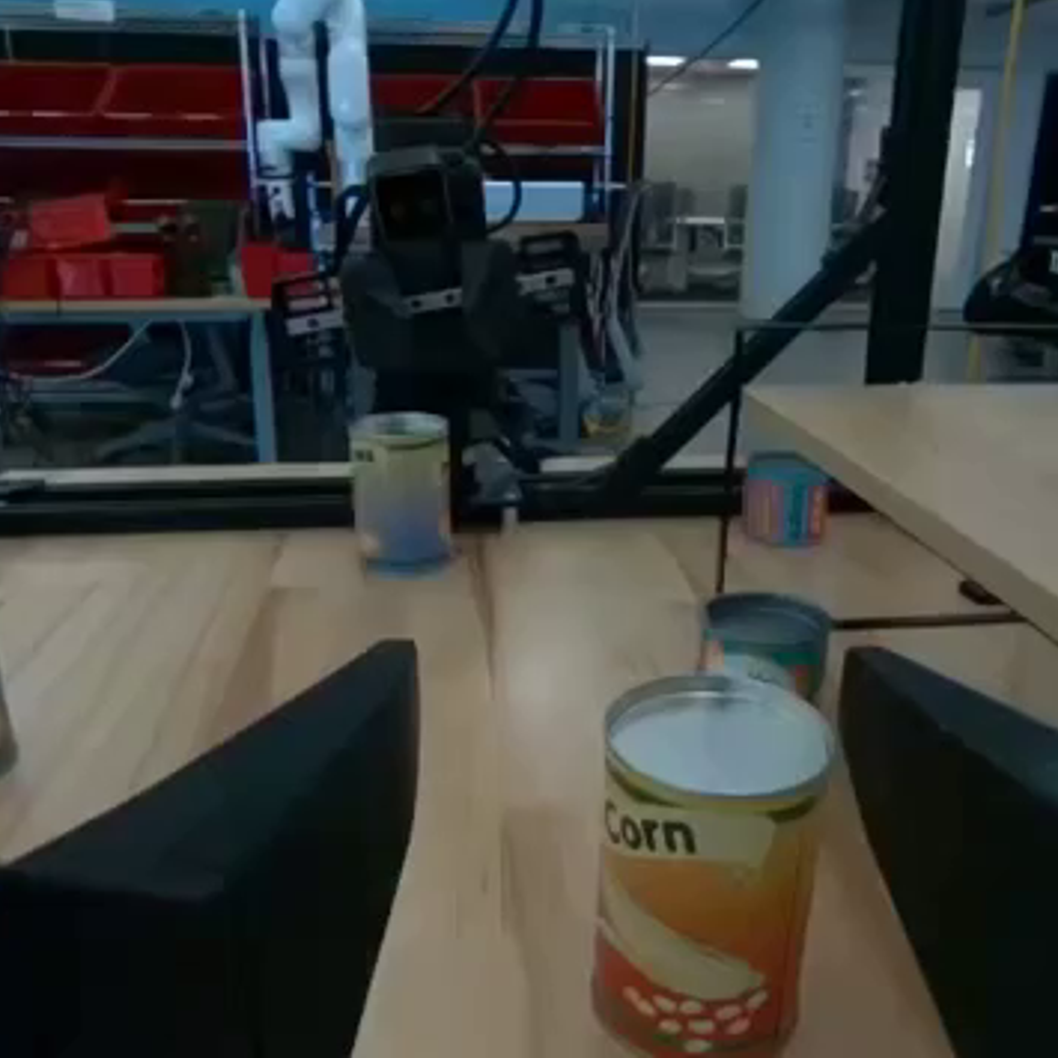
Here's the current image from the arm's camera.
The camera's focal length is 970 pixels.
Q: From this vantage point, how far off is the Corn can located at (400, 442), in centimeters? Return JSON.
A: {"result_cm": 62.0}
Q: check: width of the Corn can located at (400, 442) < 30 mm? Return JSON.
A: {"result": false}
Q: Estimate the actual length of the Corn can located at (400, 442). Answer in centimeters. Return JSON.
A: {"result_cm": 10.7}
